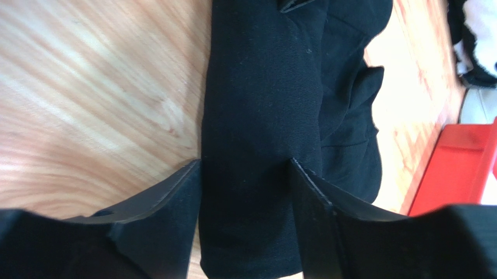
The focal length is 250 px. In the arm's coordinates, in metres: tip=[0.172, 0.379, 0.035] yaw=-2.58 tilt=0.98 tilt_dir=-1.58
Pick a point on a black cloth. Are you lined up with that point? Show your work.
Black cloth: pixel (294, 85)
Where the gripper would land if it went straight down: (244, 167)
Gap right in the picture ≈ 0.023 m
Gap up in the picture ≈ 0.048 m
Picture right, in the arm's axes = (cos(yaw), sin(yaw)) = (cos(-2.58), sin(-2.58)) = (-0.846, -0.533)
Picture up, in the arm's axes = (-sin(yaw), cos(yaw)) = (0.533, -0.846)
Move = gap right · picture right + gap up · picture up = 0.023 · (-0.846, -0.533) + 0.048 · (0.533, -0.846) = (0.006, -0.053) m
New position = tip + move = (0.172, 0.379) + (0.006, -0.053) = (0.178, 0.326) m
Distance to move = √(0.006² + (-0.053)²) = 0.053 m
Lined up (within 0.02 m)? 0.053 ≥ 0.02, so no
